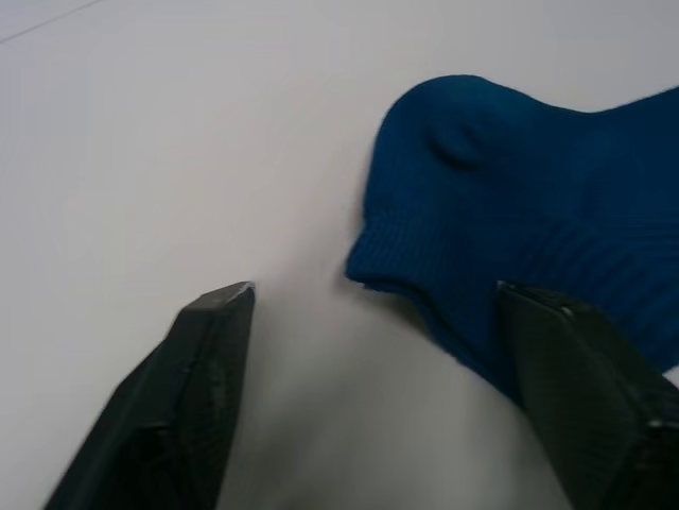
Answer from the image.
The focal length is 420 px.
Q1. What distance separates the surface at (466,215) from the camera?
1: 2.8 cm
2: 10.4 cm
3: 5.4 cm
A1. 2: 10.4 cm

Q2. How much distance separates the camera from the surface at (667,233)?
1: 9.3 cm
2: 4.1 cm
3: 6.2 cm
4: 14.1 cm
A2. 1: 9.3 cm

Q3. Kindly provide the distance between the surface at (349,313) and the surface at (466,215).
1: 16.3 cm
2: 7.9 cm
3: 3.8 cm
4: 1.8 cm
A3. 3: 3.8 cm

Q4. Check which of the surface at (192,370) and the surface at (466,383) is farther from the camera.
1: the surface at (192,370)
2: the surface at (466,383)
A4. 2: the surface at (466,383)

